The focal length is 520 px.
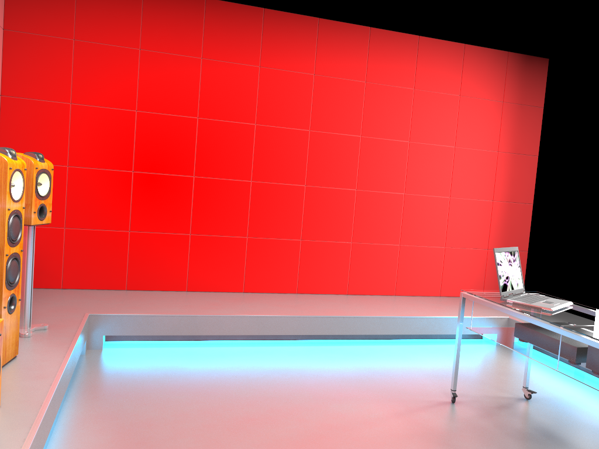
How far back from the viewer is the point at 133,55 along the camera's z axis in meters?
4.23

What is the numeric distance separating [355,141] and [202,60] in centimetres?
154

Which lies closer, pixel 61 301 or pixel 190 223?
pixel 61 301

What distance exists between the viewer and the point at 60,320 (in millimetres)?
3354

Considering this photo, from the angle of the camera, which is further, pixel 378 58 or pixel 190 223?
pixel 378 58

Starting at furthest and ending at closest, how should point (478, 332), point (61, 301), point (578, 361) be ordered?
point (61, 301) > point (478, 332) > point (578, 361)

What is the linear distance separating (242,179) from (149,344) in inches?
63.0

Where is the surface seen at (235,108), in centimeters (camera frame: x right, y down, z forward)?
(-55, -101, 449)

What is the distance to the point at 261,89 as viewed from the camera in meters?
4.54

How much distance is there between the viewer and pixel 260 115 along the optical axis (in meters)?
4.56

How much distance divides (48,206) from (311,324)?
2033 millimetres

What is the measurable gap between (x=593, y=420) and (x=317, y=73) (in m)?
3.37

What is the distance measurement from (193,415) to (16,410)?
0.89 meters

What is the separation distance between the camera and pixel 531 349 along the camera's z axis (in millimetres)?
2697

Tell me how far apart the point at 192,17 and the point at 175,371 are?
2.86 meters

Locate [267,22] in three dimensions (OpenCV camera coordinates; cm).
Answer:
(-28, -175, 450)

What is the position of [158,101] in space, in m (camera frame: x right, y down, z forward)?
(-1.17, -1.02, 4.31)

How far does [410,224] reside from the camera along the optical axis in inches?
199

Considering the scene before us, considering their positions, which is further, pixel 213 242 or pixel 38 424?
pixel 213 242

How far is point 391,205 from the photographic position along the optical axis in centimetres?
498

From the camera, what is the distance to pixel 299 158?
4689 millimetres

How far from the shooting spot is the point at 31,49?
13.2 ft

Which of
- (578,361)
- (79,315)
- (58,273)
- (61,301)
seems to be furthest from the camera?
(58,273)
